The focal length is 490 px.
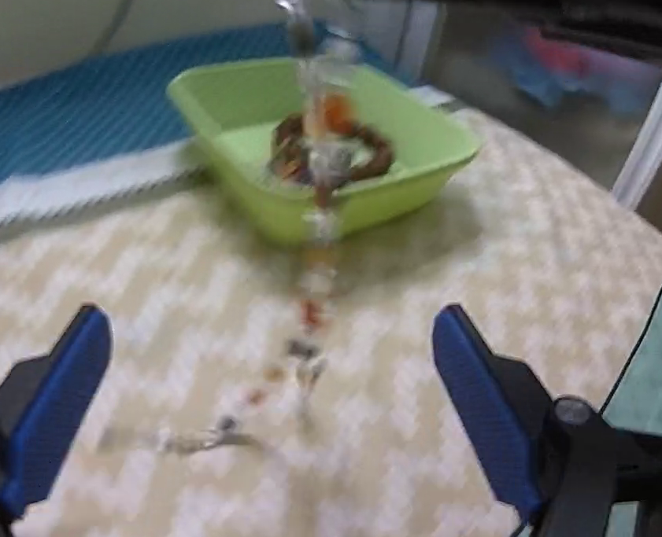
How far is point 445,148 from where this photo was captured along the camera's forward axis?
1.088ft

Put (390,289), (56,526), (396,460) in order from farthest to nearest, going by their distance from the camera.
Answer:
(390,289)
(396,460)
(56,526)

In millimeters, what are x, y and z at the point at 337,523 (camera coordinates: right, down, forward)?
(5, 101, 173)

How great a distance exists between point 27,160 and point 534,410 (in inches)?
13.10

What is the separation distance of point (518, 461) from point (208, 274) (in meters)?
0.20

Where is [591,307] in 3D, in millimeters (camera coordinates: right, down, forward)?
(181, 32, 303)

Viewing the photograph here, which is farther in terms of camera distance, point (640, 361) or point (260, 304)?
point (640, 361)

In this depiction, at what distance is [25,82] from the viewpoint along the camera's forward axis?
1.133ft

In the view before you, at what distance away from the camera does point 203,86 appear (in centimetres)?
32.3

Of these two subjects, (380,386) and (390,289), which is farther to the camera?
(390,289)

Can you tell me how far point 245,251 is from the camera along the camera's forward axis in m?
0.27

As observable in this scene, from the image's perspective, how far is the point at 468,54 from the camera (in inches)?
24.28

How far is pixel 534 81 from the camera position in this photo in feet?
1.90

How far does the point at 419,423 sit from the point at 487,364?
13.0 centimetres

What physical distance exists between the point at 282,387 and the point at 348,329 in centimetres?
4.9

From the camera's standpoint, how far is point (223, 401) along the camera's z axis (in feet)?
0.66

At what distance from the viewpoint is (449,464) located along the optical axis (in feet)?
0.66

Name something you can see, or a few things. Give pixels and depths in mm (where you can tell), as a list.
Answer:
- teal mat [75,113]: 345 mm
- green tray [429,160]
